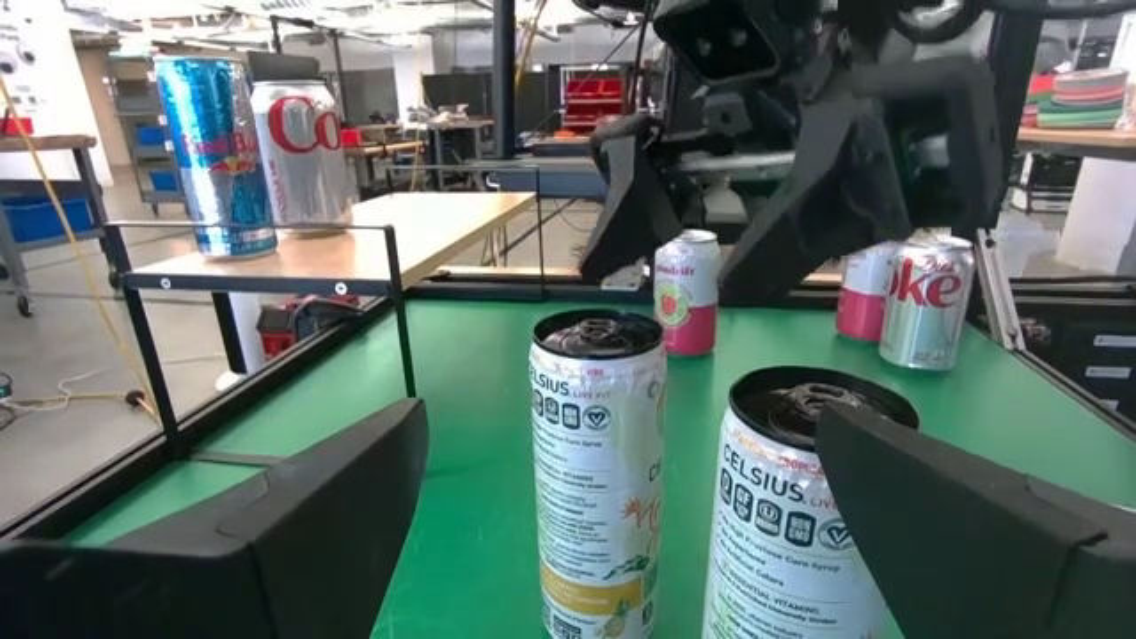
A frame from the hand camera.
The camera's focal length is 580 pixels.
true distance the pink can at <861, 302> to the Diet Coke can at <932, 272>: 7.7 cm.
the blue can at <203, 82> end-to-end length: 13.2 cm.
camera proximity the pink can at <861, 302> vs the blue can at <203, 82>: The blue can.
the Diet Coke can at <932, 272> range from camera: 51.7 cm.
